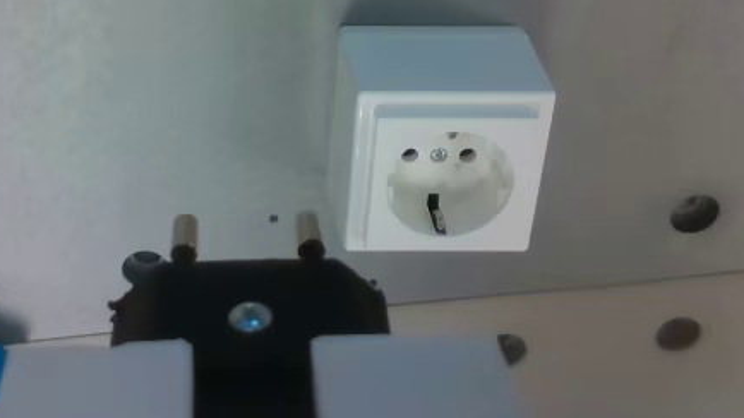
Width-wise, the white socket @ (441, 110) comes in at 71mm.
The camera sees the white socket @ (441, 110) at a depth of 318mm.
